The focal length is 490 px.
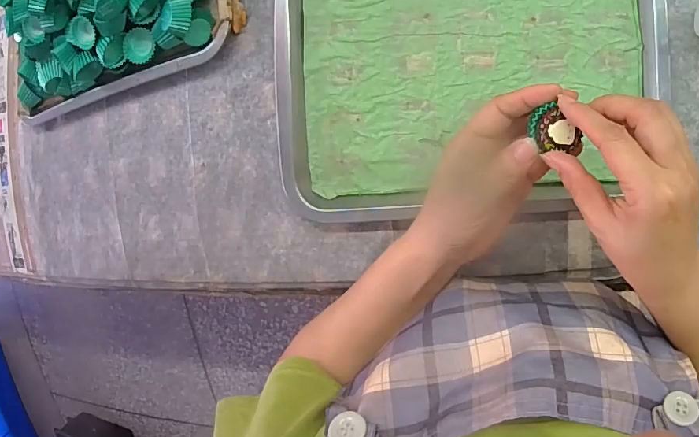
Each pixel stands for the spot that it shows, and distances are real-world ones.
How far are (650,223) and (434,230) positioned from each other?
0.137 meters

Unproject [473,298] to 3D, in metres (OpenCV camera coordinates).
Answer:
(0.082, 0.054, 0.317)

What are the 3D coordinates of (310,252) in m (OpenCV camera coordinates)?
(-0.035, 0.030, 0.427)

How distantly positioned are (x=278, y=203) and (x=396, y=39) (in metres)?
0.172

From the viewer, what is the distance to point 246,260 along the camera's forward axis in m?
0.447

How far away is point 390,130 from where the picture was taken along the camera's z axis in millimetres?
384

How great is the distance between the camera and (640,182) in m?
0.205

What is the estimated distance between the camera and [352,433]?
259 mm

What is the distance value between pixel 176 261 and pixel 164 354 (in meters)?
1.149

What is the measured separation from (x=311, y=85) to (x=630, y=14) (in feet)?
0.878

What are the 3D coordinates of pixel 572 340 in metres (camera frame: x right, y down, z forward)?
(0.127, 0.074, 0.257)

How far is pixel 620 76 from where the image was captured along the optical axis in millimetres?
327

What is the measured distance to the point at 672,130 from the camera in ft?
0.674

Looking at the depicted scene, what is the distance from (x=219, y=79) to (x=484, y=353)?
0.319 m

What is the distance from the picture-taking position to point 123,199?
1.550ft

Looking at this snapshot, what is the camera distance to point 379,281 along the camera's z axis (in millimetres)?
351

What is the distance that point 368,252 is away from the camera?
1.359ft
